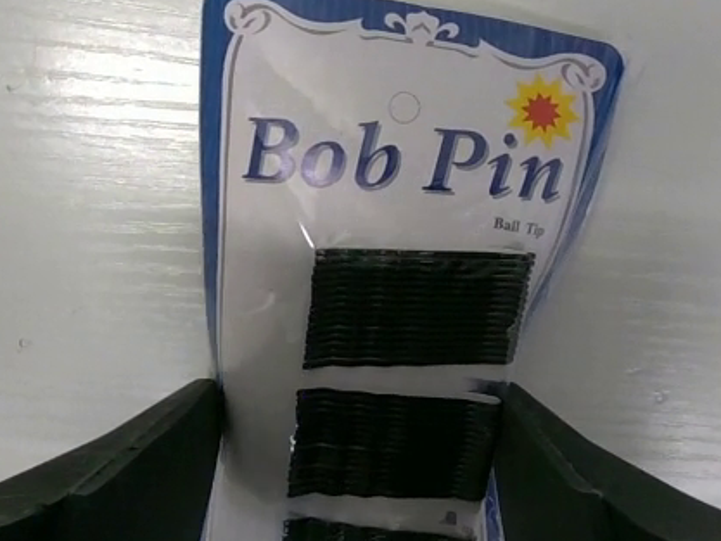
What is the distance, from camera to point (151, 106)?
133 millimetres

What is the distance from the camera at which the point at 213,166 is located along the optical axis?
12.6 cm

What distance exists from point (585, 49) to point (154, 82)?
0.265 ft

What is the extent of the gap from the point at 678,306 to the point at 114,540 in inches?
4.44

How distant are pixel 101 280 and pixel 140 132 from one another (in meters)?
0.032

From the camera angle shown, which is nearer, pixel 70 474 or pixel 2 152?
pixel 70 474

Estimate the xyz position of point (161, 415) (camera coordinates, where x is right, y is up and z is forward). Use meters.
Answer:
(-0.035, -0.026, 0.119)

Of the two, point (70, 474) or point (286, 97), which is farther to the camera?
point (286, 97)

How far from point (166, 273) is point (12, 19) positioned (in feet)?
0.179

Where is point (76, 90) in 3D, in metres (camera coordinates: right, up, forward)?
(-0.054, 0.034, 0.133)

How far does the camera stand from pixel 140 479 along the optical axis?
0.097 meters

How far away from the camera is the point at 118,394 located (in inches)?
5.78

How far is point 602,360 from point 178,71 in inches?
4.03

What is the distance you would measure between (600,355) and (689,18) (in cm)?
6.7

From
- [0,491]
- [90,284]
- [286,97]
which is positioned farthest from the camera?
[90,284]

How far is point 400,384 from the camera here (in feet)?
0.413

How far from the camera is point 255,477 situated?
0.134 meters

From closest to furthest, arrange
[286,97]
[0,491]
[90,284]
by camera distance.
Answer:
[0,491] < [286,97] < [90,284]

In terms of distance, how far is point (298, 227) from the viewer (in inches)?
4.86

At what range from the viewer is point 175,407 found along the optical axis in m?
0.125

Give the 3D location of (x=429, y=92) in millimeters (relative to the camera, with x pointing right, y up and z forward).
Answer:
(12, 31, 119)

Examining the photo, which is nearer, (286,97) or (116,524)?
(116,524)

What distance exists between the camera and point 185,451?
0.120m
